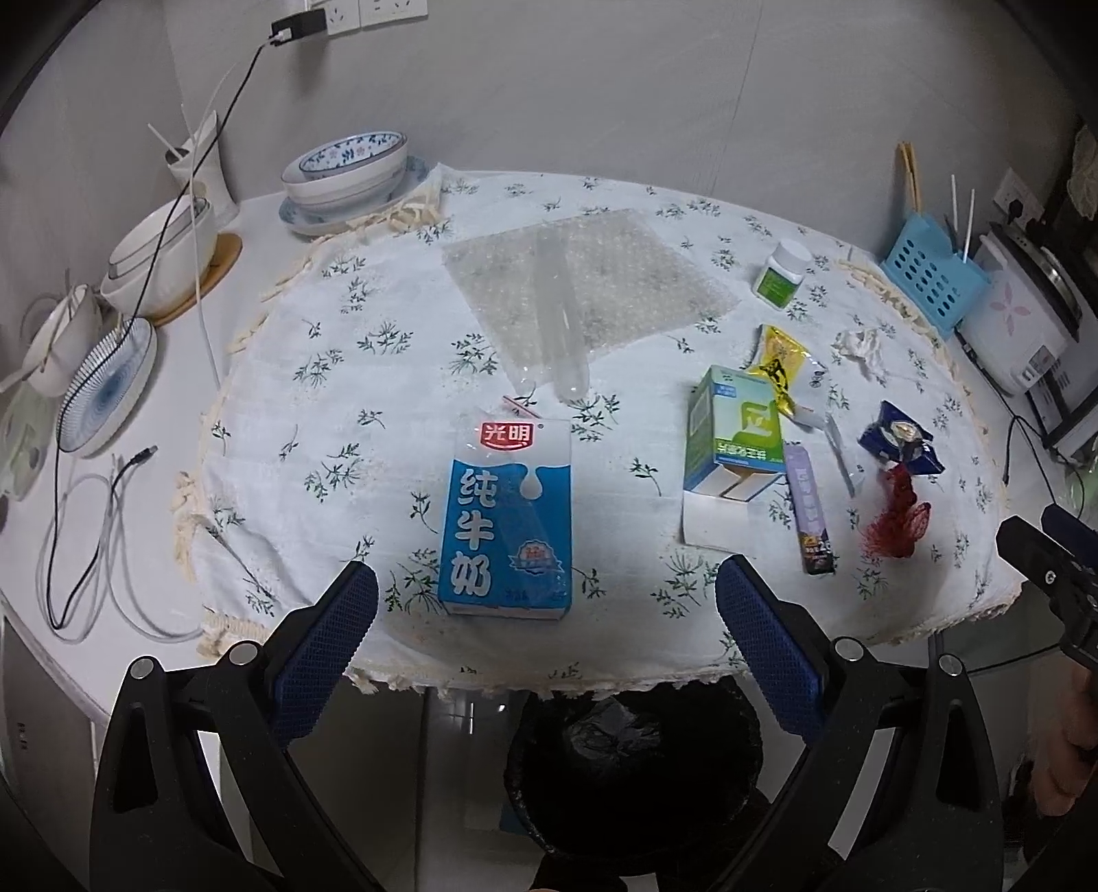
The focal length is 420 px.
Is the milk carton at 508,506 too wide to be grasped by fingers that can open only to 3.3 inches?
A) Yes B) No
B
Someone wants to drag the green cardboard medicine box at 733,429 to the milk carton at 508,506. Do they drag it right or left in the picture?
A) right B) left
B
